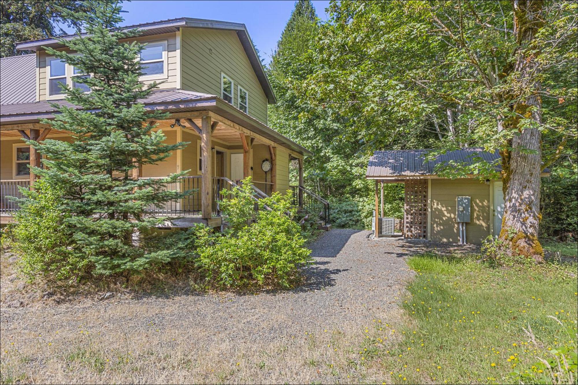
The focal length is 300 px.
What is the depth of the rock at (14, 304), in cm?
483.6
